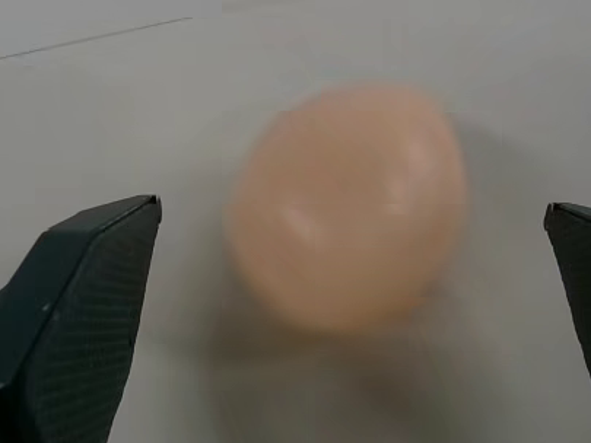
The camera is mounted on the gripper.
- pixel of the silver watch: not in the image
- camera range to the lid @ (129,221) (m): not in this picture
- the point at (82,382) camera distance (m): 0.07
